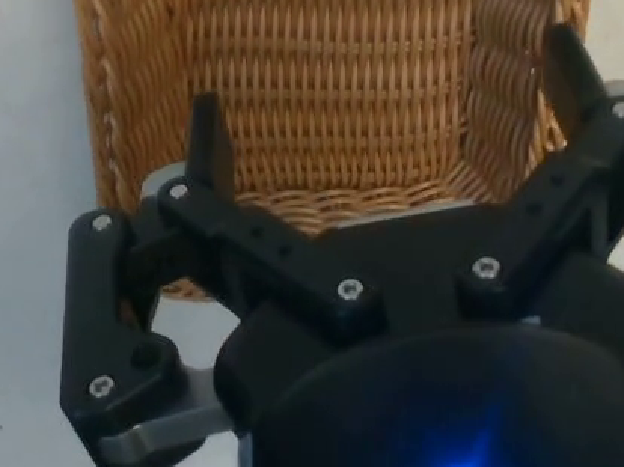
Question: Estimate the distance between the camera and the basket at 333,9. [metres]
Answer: 0.388 m.

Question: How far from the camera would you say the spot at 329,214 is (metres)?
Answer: 0.442 m.

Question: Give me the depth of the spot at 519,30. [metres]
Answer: 0.369 m.

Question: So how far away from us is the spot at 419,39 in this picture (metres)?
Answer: 0.401 m.

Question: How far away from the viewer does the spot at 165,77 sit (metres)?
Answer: 0.394 m.

